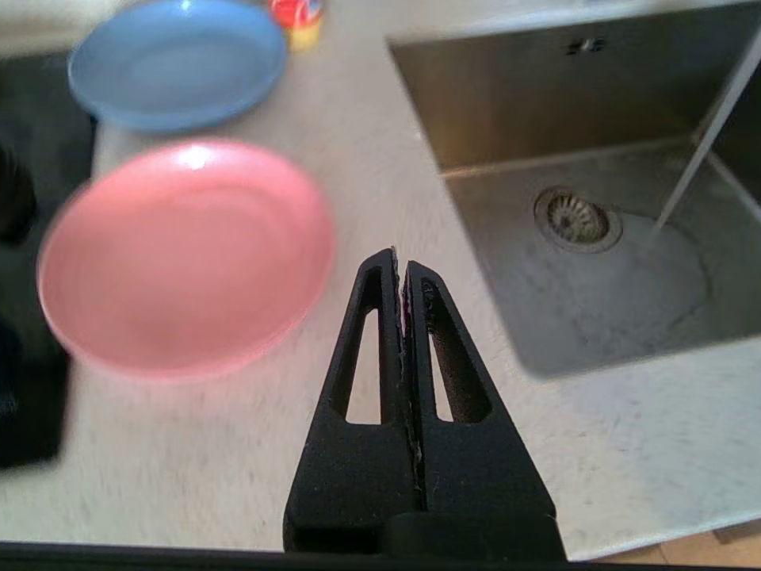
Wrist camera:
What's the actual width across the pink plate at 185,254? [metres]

0.201 metres.

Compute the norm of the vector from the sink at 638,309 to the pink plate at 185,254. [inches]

20.6 inches.

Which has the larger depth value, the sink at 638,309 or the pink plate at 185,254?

The sink.

